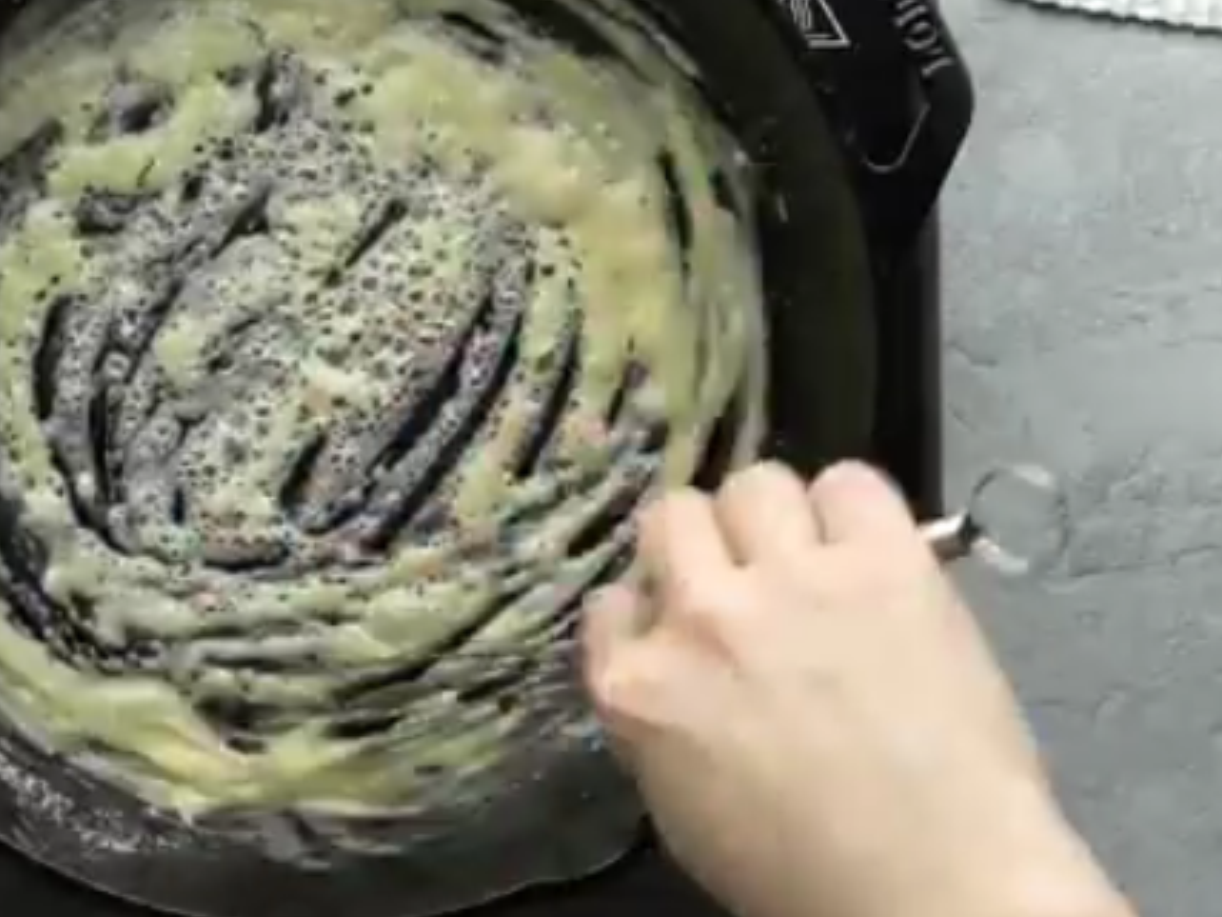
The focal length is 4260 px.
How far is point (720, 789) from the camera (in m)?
0.942
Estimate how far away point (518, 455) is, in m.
1.124
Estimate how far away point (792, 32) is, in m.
1.024
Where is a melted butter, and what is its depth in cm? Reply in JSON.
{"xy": [289, 361], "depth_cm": 112.6}
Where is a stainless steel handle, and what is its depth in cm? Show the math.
Pixel: (1006, 524)
Opposite edges: (926, 538), (1069, 509)
Span in the image = √((1069 − 926)² + (538 − 509)²) = 146 px
Actual span ≈ 4.0 cm
Depth = focal length × actual span ÷ span in the image = 4260 × 4.0 ÷ 146 = 116.7 cm
